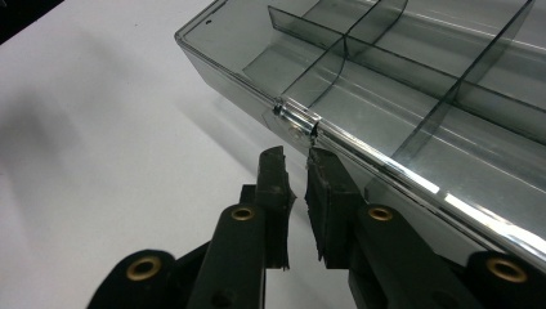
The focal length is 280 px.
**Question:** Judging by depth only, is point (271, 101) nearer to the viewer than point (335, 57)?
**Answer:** Yes.

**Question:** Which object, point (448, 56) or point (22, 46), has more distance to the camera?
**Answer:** point (22, 46)

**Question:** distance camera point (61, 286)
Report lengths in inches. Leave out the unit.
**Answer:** 6

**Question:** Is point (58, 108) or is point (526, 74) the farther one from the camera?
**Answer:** point (58, 108)

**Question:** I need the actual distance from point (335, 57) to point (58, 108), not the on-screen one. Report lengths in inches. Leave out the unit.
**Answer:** 9

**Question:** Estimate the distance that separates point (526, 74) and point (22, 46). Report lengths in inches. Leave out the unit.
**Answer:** 18

